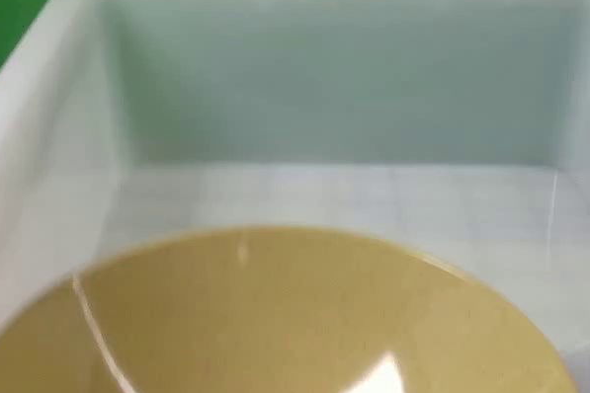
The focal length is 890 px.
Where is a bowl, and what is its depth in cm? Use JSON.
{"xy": [265, 326], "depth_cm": 41.1}
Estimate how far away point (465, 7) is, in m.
0.652
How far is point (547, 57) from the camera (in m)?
0.670
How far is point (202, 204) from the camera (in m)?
0.628
